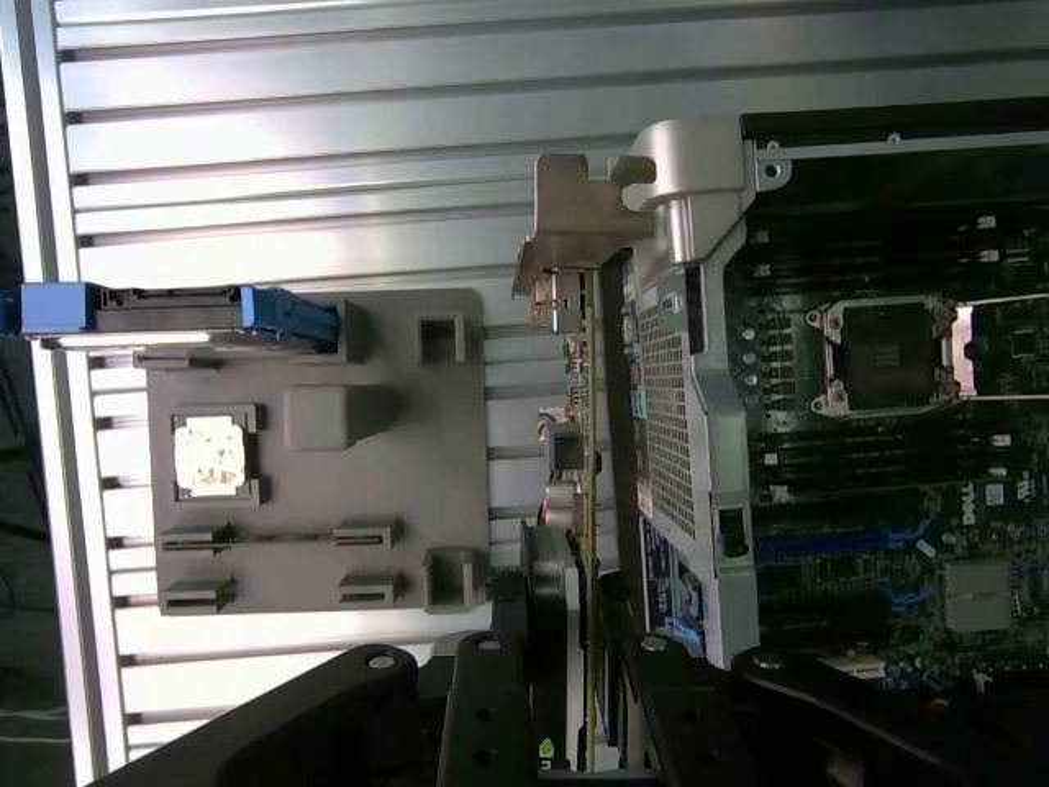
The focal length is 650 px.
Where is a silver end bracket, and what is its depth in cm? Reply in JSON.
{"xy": [574, 212], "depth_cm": 12.7}
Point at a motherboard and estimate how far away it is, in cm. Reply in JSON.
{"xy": [885, 492], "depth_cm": 41.2}
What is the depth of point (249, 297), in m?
0.258
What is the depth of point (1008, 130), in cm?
26.0
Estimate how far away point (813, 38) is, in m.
0.423
